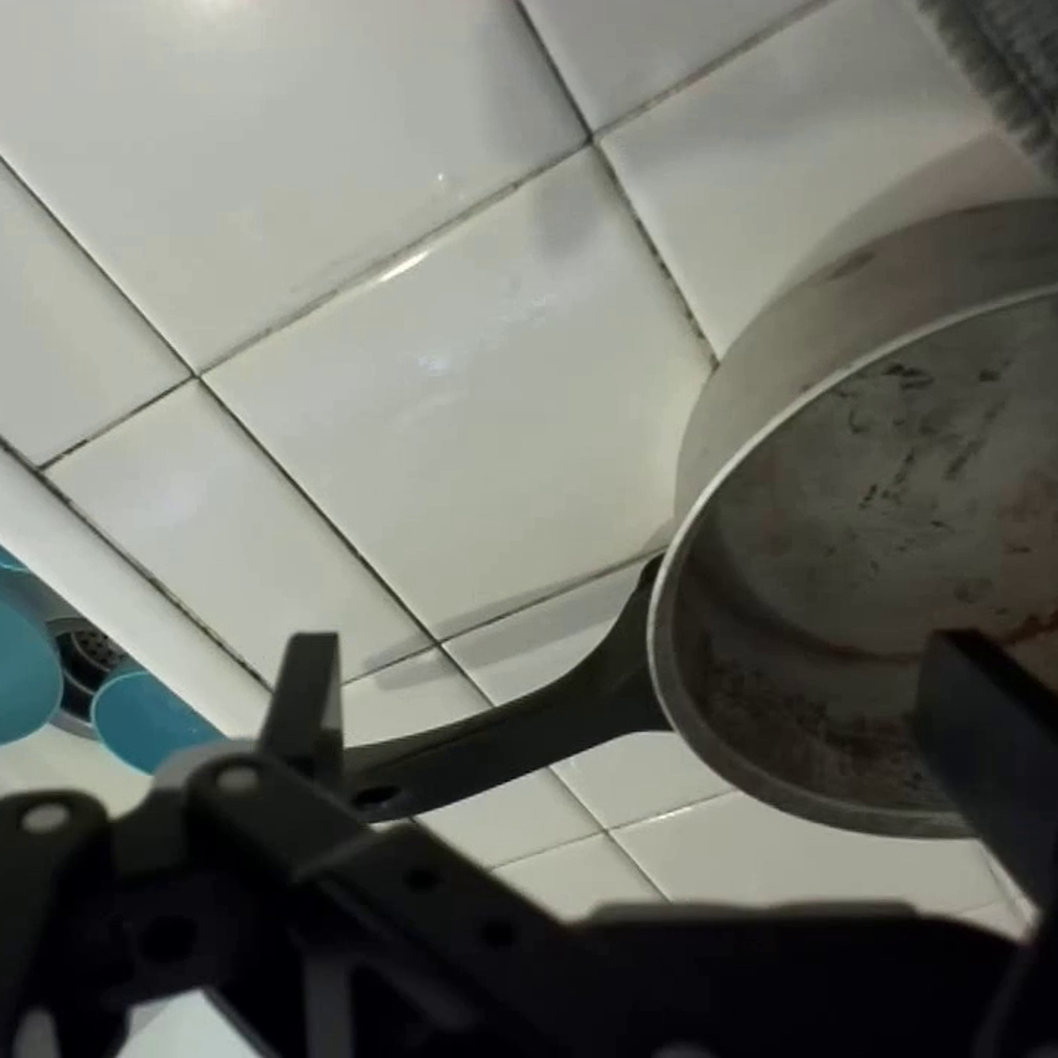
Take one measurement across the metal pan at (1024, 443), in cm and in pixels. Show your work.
Actual span ~ 14.1 cm
Opposite edges: (856, 252), (856, 829)
Span in pixels = 829 - 252 = 577 px
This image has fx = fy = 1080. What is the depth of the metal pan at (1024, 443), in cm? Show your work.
Distance = focal length * actual span / span in pixels = 1080 * 14.1 / 577 = 26.4 cm
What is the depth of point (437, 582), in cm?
31.0
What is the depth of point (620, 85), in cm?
21.9
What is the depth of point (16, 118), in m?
0.228
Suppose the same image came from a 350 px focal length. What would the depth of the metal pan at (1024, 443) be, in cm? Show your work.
Distance = focal length * actual span / span in pixels = 350 * 14.1 / 577 = 8.6 cm
